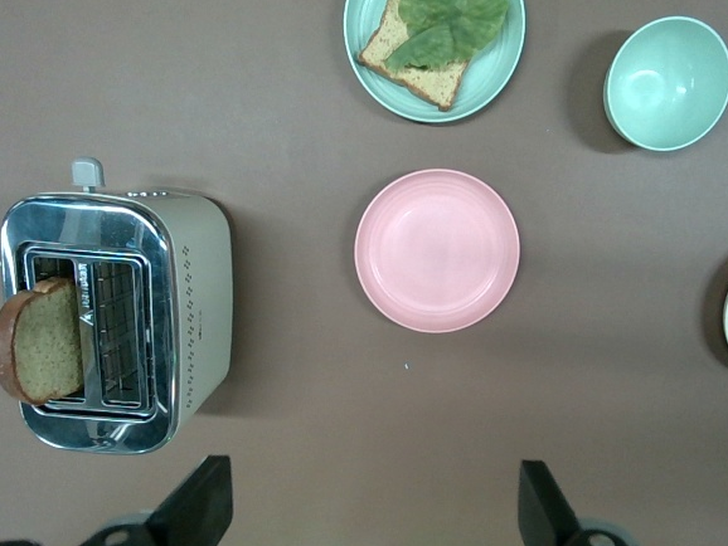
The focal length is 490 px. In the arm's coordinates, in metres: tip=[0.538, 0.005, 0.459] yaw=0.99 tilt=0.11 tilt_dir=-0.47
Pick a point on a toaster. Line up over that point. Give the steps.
Toaster: at (146, 253)
Spot straight below the gripper: (394, 280)
Gap right in the image: about -0.216 m
Gap up in the image: about 0.056 m
Image right, in the arm's axes = (cos(yaw), sin(yaw)) = (cos(0.99), sin(0.99)) = (0.549, 0.836)
Image up, in the arm's axes = (-sin(yaw), cos(yaw)) = (-0.836, 0.549)
Move = gap right * image right + gap up * image up = -0.216 * (0.549, 0.836) + 0.056 * (-0.836, 0.549) = (-0.165, -0.150) m
New position = tip + move = (0.538, 0.005) + (-0.165, -0.150) = (0.373, -0.145) m
Length of the move = sqrt((-0.165)^2 + (-0.150)^2) = 0.223 m
Lined up before moving (within 0.02 m)? 0.223 >= 0.02, so no
